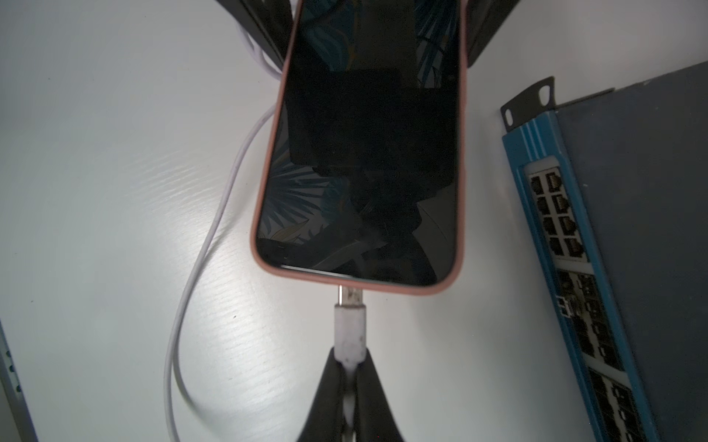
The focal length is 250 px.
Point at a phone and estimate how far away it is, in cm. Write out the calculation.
Location: (357, 220)
Edge pixels: (270, 144), (462, 147)
Span in the image = sqrt((462 - 270)^2 + (147 - 144)^2) = 192 px
Physical span ≈ 6.1 cm
Distance from the camera = focal length * physical span / span in the image = 250 * 6.1 / 192 = 7.9 cm
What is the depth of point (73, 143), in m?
0.182
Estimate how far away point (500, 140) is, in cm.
19.5
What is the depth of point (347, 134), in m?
0.080
